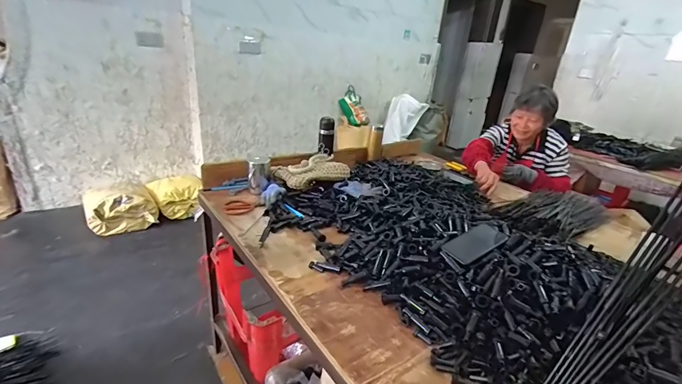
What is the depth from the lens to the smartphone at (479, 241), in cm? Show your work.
Edges: (451, 257), (497, 229)
True span across the view ≈ 12.7 cm
Apparent span = sqrt((497 - 451)^2 + (257 - 229)^2) = 54 px
Focal length ≈ 340 px
Distance from the camera = focal length * true span / apparent span = 340 * 12.7 / 54 = 80.0 cm
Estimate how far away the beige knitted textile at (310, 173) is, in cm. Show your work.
Edges: (277, 178), (343, 163)
True span across the view ≈ 24.5 cm
Apparent span = sqrt((343 - 277)^2 + (178 - 163)^2) = 68 px
Distance from the camera = focal length * true span / apparent span = 340 * 24.5 / 68 = 122.5 cm
